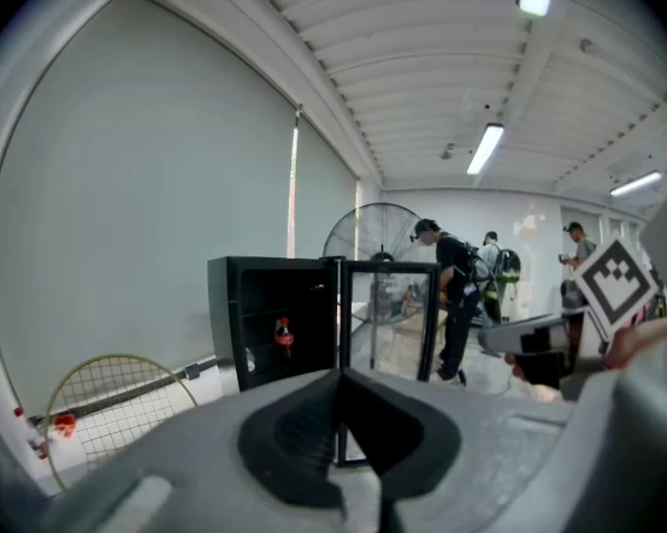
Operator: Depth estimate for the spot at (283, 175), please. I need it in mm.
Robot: 1456 millimetres.
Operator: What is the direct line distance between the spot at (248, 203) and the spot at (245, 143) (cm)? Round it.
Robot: 44 centimetres.
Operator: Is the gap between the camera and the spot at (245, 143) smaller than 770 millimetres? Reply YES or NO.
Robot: NO.
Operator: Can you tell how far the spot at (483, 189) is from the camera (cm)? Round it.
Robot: 289 centimetres.
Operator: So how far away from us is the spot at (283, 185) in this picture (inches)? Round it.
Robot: 58 inches.
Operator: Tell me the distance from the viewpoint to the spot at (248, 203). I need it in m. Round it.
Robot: 1.16 metres.
